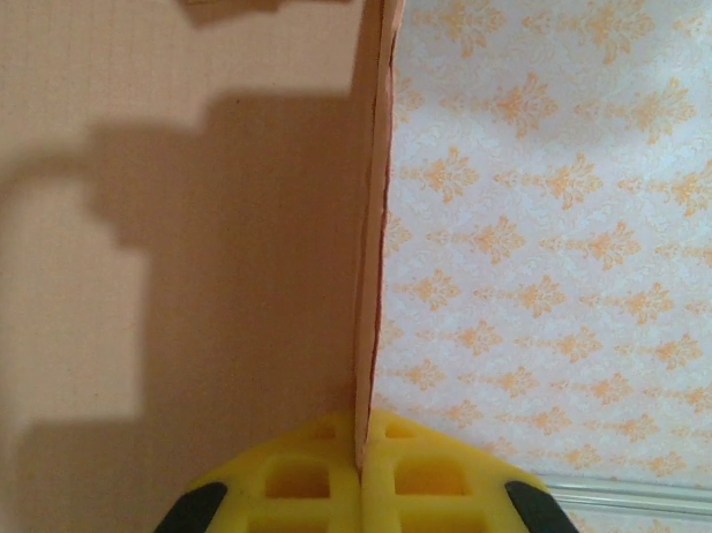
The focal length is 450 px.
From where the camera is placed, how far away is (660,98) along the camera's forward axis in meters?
0.40

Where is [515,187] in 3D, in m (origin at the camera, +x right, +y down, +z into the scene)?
(0.163, -0.081, 0.458)

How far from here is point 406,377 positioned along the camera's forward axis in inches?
24.31

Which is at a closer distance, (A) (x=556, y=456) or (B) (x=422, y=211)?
(B) (x=422, y=211)

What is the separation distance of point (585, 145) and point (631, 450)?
0.49 metres

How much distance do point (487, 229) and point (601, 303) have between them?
0.17 m

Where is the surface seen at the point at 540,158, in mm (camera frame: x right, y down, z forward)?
(182, -107, 440)

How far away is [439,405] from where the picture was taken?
642mm

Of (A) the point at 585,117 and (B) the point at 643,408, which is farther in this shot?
(B) the point at 643,408

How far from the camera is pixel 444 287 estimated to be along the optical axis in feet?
1.75

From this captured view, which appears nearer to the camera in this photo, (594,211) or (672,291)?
(594,211)

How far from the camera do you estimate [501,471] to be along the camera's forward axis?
0.07m

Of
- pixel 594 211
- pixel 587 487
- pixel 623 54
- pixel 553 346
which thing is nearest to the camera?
pixel 623 54

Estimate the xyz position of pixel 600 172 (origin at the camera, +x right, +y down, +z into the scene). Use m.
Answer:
(0.244, -0.094, 0.442)

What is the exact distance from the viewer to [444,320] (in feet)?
1.83

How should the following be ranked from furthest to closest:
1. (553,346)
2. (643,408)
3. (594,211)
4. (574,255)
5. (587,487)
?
(587,487) → (643,408) → (553,346) → (574,255) → (594,211)

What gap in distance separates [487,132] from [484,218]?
93 millimetres

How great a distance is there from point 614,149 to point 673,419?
42.1 cm

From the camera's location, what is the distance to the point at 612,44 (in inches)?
15.00

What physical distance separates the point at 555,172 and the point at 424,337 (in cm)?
25.3

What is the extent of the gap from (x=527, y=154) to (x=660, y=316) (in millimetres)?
273

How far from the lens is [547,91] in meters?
0.41

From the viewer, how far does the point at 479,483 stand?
0.06m
